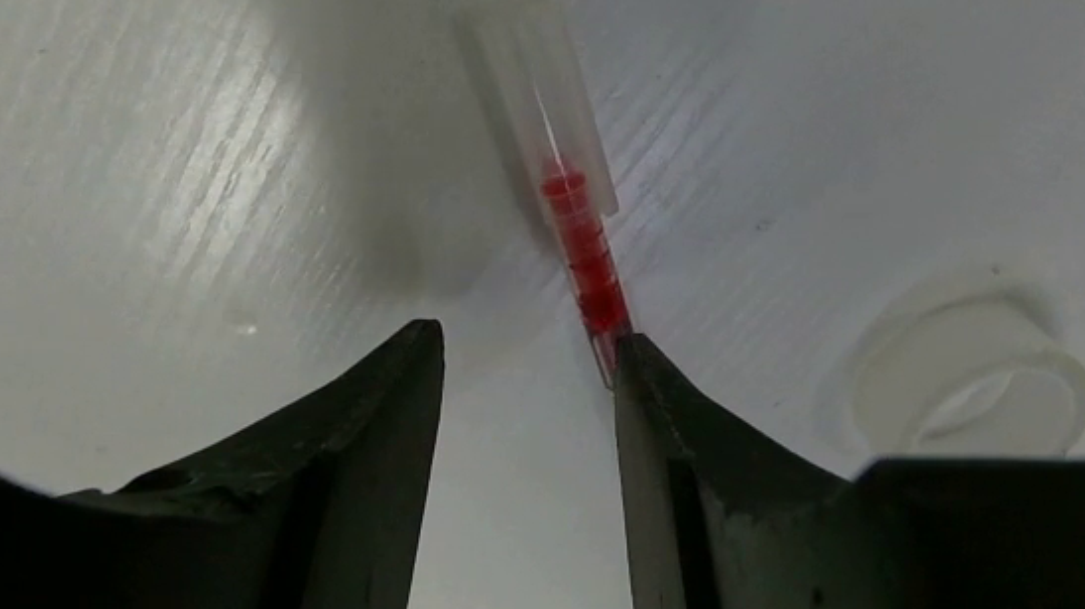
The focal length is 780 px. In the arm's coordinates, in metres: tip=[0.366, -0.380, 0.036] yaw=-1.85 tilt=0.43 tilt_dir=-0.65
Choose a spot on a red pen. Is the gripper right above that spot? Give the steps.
Red pen: at (576, 237)
Where the gripper would land: (514, 296)
Error right in the picture ≈ 0.012 m
Error up in the picture ≈ 0.017 m
Picture right, in the arm's axes = (cos(yaw), sin(yaw)) = (cos(-1.85), sin(-1.85)) = (-0.276, -0.961)
Picture up, in the arm's axes = (-sin(yaw), cos(yaw)) = (0.961, -0.276)
Move = error right * picture right + error up * picture up = 0.012 * (-0.276, -0.961) + 0.017 * (0.961, -0.276) = (0.013, -0.016) m
Goal = tip + move = (0.366, -0.380) + (0.013, -0.016) = (0.379, -0.396) m
Distance to move = sqrt(0.013^2 + (-0.016)^2) = 0.021 m
Lined up (within 0.02 m)? 0.021 >= 0.02, so no
